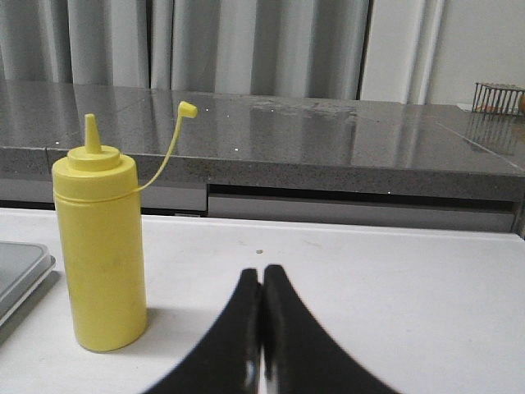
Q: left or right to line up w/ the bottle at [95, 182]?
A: Left
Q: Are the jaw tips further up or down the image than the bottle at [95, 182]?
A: Down
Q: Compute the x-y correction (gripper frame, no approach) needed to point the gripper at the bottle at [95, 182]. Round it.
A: Left: 5 inches, down: 1 inch
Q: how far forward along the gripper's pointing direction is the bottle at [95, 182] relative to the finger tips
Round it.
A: 7 inches
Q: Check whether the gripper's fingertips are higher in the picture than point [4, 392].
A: Yes
